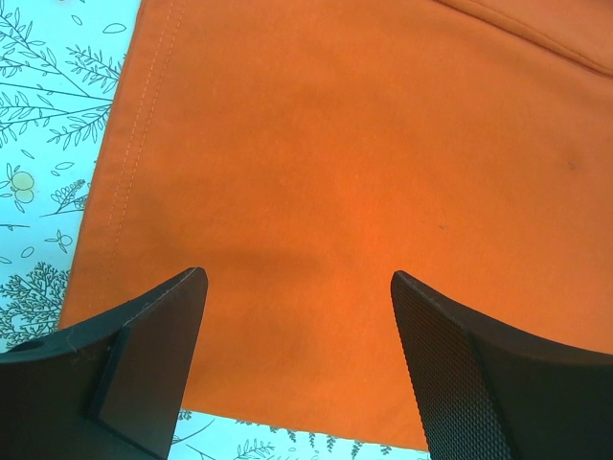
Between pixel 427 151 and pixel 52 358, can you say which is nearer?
pixel 52 358

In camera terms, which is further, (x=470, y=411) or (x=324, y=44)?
(x=324, y=44)

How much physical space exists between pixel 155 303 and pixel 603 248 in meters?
0.30

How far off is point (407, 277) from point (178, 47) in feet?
0.55

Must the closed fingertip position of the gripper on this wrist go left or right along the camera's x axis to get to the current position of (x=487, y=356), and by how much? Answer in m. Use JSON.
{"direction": "right", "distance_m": 0.038}

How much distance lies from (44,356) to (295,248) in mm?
164

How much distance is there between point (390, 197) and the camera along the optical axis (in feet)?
0.75

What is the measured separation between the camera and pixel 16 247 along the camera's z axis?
19.5 cm

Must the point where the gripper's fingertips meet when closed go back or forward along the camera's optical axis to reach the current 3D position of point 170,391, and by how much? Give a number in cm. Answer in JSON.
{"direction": "back", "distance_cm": 3.7}

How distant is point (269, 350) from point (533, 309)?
0.595 ft

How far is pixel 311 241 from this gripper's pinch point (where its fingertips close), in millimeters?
75

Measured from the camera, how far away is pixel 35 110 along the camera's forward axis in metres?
0.19

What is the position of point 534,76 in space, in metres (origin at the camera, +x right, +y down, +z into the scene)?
(0.151, -0.101, 0.237)

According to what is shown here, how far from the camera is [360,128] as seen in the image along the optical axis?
22.1cm

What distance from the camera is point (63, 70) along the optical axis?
0.627ft

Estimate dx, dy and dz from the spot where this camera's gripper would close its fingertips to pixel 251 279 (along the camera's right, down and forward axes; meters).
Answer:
(-0.026, 0.009, 0.068)

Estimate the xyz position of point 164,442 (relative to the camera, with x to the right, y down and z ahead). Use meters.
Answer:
(-0.039, 0.060, 0.108)

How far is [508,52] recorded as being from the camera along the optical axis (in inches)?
9.15

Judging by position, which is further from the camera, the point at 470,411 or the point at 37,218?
the point at 37,218

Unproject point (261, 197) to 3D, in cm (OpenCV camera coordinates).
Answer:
(-2.1, -2.0, 21.4)

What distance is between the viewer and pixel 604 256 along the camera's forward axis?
26.2cm

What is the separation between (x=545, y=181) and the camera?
0.25 metres

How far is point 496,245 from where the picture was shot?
0.24m

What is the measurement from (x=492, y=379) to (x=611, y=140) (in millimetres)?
269

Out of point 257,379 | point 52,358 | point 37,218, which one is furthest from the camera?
point 257,379

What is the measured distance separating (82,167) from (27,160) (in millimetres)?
27

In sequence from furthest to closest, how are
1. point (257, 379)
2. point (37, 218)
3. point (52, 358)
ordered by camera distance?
point (257, 379), point (37, 218), point (52, 358)
